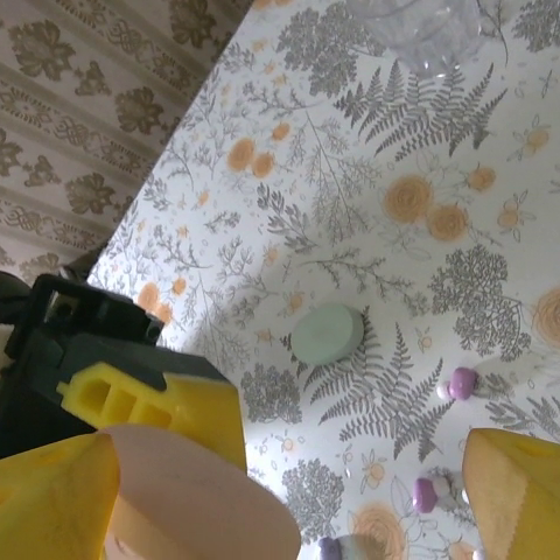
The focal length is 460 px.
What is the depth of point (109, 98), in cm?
61.2
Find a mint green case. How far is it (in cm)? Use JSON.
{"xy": [328, 334], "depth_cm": 35.1}
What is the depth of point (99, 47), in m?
0.571
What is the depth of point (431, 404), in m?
0.316
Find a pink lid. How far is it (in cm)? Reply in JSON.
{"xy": [202, 503], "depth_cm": 10.3}
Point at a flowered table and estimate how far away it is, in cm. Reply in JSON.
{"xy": [376, 233], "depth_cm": 37.7}
